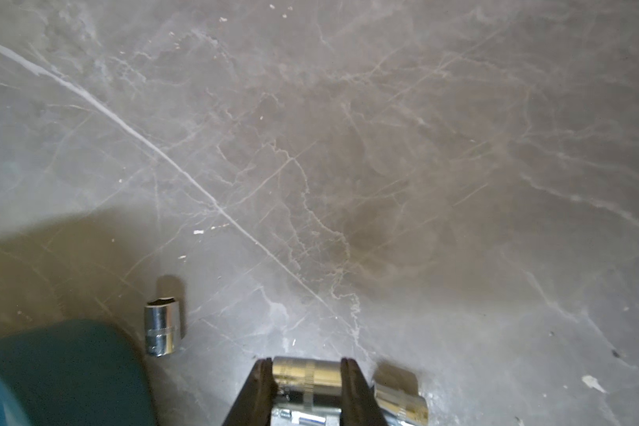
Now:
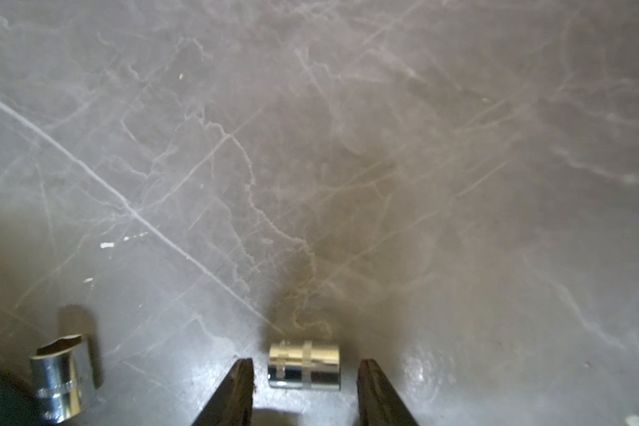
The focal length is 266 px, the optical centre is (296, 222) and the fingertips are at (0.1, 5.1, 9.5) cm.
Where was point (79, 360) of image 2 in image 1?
[172, 314]
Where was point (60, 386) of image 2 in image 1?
[161, 329]
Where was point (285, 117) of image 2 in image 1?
[332, 147]
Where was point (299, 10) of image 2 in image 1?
[345, 78]
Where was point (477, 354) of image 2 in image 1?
[468, 322]
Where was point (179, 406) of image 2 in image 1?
[241, 356]
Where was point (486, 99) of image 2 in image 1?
[473, 140]
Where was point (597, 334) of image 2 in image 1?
[557, 310]
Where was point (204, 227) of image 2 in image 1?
[270, 221]
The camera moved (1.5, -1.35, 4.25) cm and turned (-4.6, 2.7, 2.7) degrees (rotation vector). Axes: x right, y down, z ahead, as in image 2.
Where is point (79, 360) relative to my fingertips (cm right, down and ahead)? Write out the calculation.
Match in image 1: (172, 314)
Lens distortion: small
With the camera's turn undone = (172, 314) rotated by (4.6, -2.7, -2.7) degrees = (164, 298)
Parallax in x = 164 - 79 = 85 px
Pixels from centre = 164 - 296 = -132 px
Depth = (focal length · move right - pixels from centre · move ahead) / parallax = (266 · 1.5 - (-132) · 4.25) / 85 = (399 - (-561)) / 85 = 960 / 85 = 11.3 cm
Right of the camera ≈ -9.3 cm
Down from the camera ≈ 5.5 cm
From the fingertips = (right, down, depth) - fingertips = (-9.3, 5.5, 11.3) - (0.1, 5.1, 9.5) = (-9.4, 0.4, 1.8) cm
Between the fingers? no
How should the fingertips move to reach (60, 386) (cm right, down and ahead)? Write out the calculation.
Match in image 1: (161, 329)
Lens distortion: small
With the camera's turn undone = (161, 329) rotated by (4.6, -2.7, -2.7) degrees = (154, 314)
Parallax in x = 154 - 60 = 94 px
Pixels from centre = 154 - 296 = -142 px
Depth = (focal length · move right - pixels from centre · move ahead) / parallax = (266 · 1.5 - (-142) · 4.25) / 94 = (399 - (-603.5)) / 94 = 1002.5 / 94 = 10.7 cm
Right of the camera ≈ -9.6 cm
Down from the camera ≈ 6.2 cm
From the fingertips = (right, down, depth) - fingertips = (-9.6, 6.2, 10.7) - (0.1, 5.1, 9.5) = (-9.7, 1.1, 1.2) cm
Between the fingers? no
